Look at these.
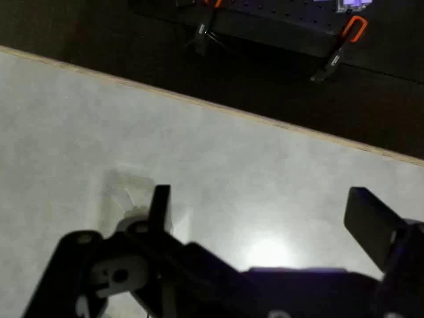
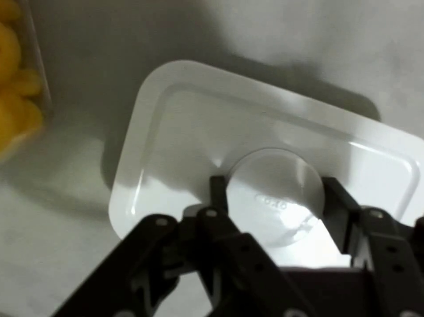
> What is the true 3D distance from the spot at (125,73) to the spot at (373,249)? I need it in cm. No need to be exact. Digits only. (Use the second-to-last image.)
137
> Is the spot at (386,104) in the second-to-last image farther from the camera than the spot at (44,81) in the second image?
yes
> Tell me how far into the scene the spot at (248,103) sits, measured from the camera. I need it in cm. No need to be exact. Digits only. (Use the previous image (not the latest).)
134
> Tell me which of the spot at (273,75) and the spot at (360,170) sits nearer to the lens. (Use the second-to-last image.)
spot at (360,170)
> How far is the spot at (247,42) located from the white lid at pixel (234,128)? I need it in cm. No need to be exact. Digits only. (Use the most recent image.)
5
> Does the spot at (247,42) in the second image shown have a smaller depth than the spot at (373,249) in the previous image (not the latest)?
no
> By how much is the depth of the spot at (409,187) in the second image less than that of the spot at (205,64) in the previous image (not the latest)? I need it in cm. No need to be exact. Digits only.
113
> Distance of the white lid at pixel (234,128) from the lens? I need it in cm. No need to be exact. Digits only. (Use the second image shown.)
19
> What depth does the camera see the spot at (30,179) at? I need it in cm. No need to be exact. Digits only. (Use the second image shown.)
20
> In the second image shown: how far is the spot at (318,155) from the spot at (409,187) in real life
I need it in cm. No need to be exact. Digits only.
6
